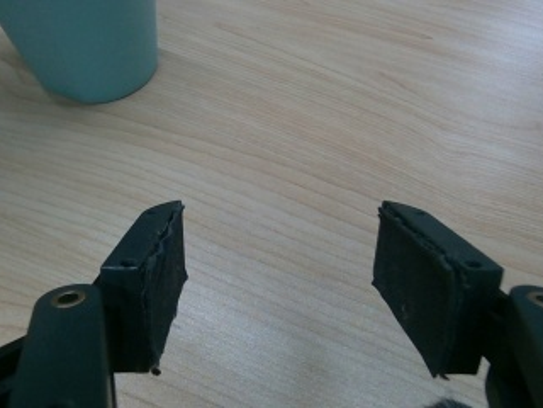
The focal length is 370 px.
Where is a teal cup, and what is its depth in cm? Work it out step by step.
Position in the image: (83, 39)
Endpoints: (19, 51), (156, 51)
Span in pixels = 156 - 19 = 137 px
True span ≈ 6.8 cm
Distance from the camera = focal length * true span / span in pixels = 370 * 6.8 / 137 = 18.4 cm
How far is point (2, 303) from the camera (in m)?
0.141
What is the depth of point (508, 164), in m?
0.194
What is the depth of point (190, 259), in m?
0.156
